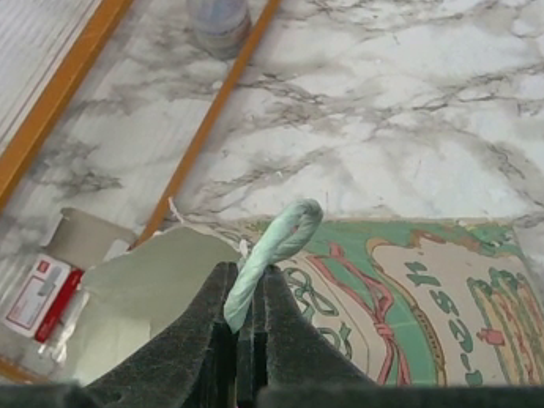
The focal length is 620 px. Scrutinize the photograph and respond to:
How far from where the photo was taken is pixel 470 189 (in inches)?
20.37

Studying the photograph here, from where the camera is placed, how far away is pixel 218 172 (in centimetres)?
57.7

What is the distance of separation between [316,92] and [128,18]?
24.0cm

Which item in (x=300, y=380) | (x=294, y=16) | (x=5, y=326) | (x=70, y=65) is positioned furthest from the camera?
(x=294, y=16)

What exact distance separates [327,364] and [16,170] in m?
0.388

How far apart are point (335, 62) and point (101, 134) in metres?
0.242

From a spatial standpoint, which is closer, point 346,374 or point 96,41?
point 346,374

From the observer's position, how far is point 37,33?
0.484m

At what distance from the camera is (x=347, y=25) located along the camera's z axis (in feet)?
2.019

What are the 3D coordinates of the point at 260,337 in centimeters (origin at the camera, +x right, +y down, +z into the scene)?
(-0.2, 2.1, 9.6)

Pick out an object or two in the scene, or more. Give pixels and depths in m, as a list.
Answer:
- small round pot [216, 5]: 0.593 m

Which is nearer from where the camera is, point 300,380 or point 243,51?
point 300,380

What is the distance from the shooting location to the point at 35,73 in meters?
0.466

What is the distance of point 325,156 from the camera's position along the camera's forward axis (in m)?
0.560

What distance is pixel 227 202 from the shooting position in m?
0.561

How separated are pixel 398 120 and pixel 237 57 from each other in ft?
0.580

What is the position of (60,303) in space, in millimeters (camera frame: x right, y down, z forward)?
(-182, 85, 534)

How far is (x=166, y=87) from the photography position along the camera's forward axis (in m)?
0.629
